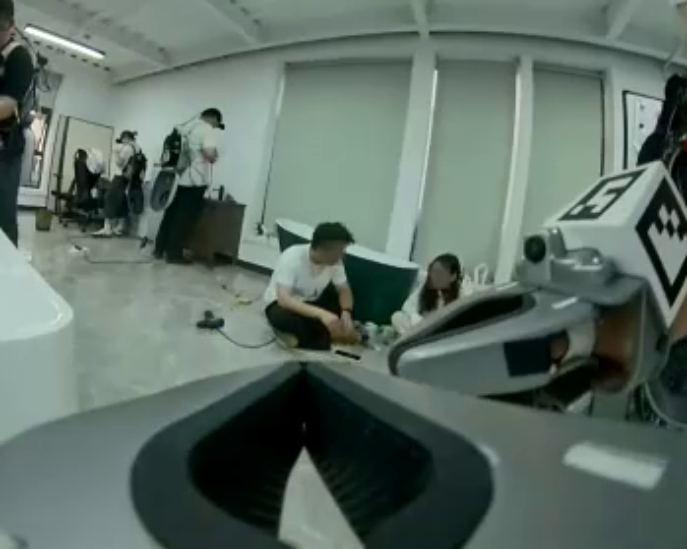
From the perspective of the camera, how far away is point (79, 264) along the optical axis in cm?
200.3

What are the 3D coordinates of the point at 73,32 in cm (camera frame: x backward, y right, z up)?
(-212.1, -351.0, 309.4)

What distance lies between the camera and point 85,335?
1194 millimetres

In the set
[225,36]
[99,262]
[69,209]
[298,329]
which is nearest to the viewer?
[298,329]

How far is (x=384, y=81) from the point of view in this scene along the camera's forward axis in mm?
2601

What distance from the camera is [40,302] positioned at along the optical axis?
1.322 feet

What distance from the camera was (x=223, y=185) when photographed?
325.4 centimetres

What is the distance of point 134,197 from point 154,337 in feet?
9.34

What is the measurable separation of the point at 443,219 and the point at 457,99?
1142mm

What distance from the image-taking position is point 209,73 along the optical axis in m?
3.09

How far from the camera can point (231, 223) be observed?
3066 millimetres

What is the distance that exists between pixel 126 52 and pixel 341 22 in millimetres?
3263

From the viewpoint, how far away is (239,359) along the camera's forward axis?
1437mm

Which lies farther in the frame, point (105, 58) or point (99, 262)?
point (105, 58)

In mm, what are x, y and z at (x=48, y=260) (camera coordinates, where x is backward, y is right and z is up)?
(-1858, -2542, 18)

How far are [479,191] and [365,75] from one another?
5.389 feet

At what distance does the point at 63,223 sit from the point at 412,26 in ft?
16.68

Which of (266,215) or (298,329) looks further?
(266,215)

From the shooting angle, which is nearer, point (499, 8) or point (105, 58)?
point (499, 8)

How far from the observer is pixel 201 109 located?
3205 mm

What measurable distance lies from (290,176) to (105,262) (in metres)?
2.09

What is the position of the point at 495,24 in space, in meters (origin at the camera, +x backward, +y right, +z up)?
(-1.888, 1.381, 2.052)

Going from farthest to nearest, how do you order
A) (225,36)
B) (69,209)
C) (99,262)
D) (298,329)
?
(69,209) → (225,36) → (99,262) → (298,329)
